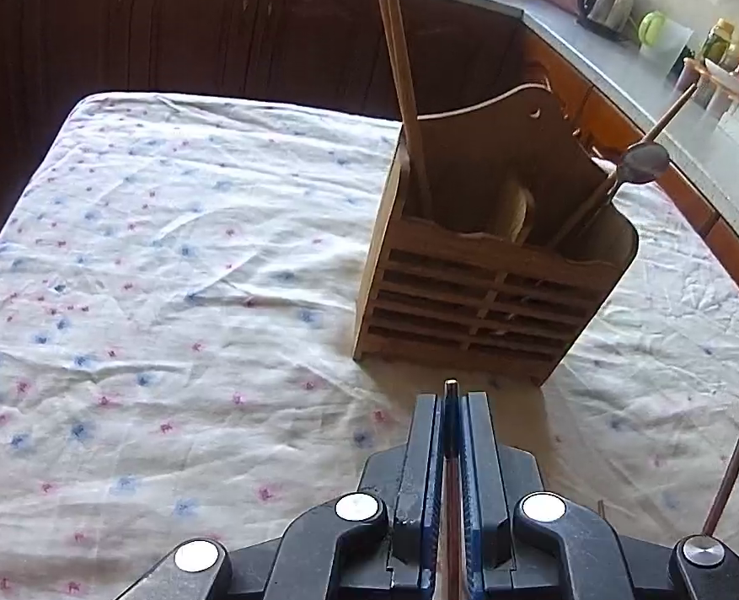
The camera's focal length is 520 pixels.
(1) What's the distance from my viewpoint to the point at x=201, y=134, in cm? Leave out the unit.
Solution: 50
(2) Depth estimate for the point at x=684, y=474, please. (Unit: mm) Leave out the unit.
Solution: 322
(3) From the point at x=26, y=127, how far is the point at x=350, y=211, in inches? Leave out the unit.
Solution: 57
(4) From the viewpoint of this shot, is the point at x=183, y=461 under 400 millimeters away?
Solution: Yes.
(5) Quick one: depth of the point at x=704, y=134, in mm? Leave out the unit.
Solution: 837
